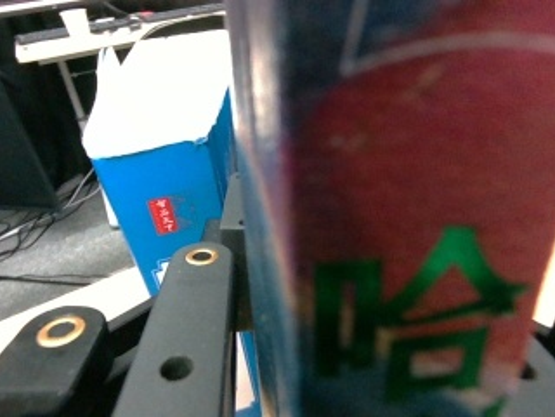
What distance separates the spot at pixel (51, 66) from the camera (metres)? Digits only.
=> 1.52
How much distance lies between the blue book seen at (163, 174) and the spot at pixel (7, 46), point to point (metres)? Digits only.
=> 1.65
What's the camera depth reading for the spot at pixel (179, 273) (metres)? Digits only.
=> 0.07
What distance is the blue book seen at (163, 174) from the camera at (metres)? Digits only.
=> 0.10
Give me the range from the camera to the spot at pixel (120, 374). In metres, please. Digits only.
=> 0.06
